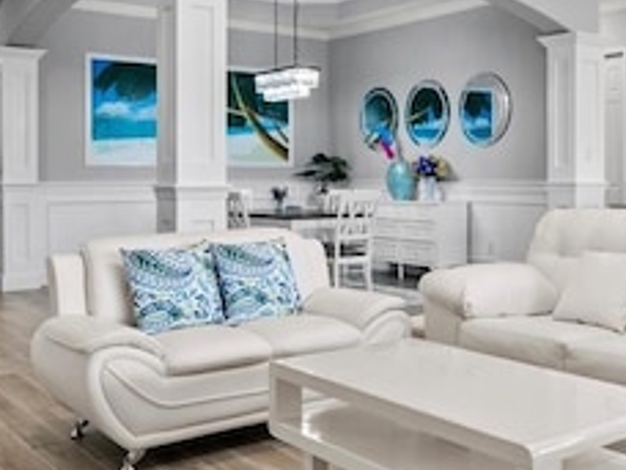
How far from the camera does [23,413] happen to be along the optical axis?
4333 millimetres

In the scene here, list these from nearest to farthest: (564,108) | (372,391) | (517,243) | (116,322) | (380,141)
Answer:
1. (372,391)
2. (116,322)
3. (564,108)
4. (517,243)
5. (380,141)

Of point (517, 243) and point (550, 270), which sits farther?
point (517, 243)

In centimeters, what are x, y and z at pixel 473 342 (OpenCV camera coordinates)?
(71, 47, 387)

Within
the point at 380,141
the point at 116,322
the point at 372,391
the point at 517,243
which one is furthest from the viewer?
the point at 380,141

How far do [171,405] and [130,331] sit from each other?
12.6 inches

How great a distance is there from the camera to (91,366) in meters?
3.38

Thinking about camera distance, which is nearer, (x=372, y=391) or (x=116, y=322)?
(x=372, y=391)

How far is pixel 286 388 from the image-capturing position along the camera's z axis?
119 inches

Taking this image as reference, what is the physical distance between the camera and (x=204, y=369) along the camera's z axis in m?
3.53

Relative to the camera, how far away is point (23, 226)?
8601mm

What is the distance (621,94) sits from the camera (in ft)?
26.5

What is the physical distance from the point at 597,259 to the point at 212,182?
2.30 m

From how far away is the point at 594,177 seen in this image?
6.87m

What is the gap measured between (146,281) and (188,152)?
140 centimetres

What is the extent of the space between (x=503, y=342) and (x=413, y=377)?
3.58 feet

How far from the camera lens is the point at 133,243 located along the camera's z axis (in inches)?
160

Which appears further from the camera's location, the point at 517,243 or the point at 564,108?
the point at 517,243

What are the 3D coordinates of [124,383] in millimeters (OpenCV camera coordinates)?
(-666, 535, 3411)

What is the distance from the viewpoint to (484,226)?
8.60 metres

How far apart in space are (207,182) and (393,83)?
5.00 meters

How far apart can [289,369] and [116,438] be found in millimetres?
840

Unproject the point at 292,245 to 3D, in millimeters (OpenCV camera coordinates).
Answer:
(-86, 49, 4470)
